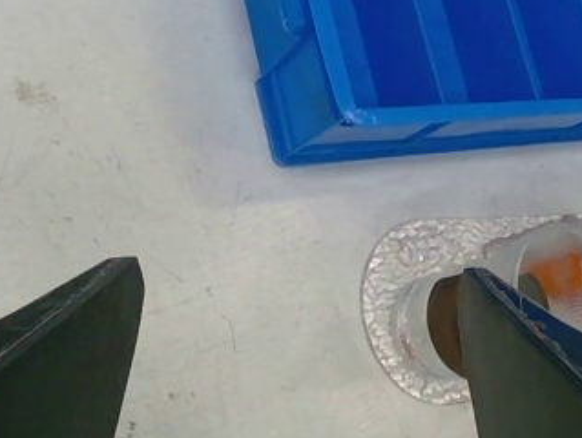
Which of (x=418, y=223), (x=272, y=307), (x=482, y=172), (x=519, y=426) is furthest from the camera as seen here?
(x=482, y=172)

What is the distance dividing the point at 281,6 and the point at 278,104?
0.057 meters

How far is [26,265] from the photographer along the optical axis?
0.345 metres

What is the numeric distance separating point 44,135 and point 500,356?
302mm

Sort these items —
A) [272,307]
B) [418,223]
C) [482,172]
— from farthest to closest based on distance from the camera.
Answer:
1. [482,172]
2. [418,223]
3. [272,307]

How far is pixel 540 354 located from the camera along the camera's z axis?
3.68 inches

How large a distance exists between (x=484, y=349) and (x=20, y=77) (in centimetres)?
31.0

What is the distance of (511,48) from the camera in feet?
1.537

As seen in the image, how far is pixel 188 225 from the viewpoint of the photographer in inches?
15.33

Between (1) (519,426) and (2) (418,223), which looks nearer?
(1) (519,426)

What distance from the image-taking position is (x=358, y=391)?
0.415 m

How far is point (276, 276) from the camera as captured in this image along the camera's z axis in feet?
1.337

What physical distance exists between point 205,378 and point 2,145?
0.504ft

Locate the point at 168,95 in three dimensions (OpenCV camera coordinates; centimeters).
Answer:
(-6.8, -6.9, 40.2)

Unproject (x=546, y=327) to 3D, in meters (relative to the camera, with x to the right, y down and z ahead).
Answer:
(0.038, 0.016, 0.104)

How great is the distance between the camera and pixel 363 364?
0.421 meters

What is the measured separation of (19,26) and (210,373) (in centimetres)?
20.4

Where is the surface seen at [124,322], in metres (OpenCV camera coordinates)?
(-0.032, 0.020, 0.142)

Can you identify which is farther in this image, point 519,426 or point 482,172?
point 482,172

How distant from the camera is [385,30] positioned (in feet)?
1.481

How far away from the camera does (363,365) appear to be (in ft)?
1.380

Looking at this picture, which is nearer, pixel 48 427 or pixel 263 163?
pixel 48 427

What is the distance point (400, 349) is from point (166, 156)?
17.7cm
